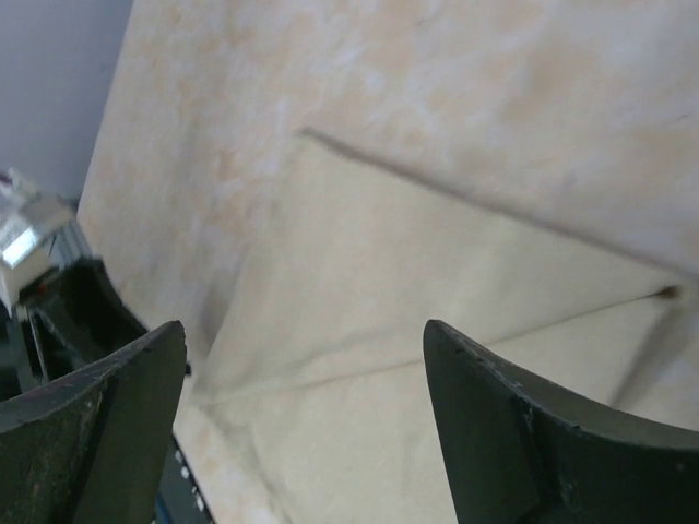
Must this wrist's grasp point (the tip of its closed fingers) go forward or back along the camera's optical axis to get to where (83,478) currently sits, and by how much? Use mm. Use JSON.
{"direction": "back", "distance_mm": 70}

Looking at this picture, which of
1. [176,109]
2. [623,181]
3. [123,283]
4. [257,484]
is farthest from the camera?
[123,283]

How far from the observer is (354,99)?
0.998 feet

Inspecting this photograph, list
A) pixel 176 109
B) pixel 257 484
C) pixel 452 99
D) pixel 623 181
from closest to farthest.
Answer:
pixel 623 181 < pixel 452 99 < pixel 257 484 < pixel 176 109

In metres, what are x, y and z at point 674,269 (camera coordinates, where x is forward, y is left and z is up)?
(0.186, -0.123, -0.003)

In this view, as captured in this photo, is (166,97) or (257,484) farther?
(166,97)

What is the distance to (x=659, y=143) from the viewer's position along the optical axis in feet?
0.631

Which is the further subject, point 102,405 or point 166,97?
point 166,97

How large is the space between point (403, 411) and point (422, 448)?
0.070ft

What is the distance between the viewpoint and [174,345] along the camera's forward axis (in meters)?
0.130

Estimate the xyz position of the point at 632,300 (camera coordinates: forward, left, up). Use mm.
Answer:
(195, -113, -15)

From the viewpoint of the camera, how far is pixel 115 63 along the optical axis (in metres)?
0.638

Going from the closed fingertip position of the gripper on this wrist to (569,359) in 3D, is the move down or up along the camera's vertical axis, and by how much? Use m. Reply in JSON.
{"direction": "down", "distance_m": 0.021}

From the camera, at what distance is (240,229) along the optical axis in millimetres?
382

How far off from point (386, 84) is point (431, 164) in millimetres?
63

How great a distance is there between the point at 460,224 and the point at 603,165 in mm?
69

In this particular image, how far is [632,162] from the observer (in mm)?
198

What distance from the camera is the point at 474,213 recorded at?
0.798ft

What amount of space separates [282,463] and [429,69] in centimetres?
27.4

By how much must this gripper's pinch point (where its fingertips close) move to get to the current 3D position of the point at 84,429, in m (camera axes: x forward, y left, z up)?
(-0.070, 0.031, -0.008)

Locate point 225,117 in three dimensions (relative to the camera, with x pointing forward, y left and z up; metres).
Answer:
(0.407, 0.109, 0.127)

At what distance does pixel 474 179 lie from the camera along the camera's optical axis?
0.802 ft

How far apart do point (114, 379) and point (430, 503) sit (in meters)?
0.209

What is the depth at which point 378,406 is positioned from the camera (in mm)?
277

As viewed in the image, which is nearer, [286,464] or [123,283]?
[286,464]

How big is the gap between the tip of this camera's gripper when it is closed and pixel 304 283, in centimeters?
17.8

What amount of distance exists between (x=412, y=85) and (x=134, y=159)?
15.37 inches
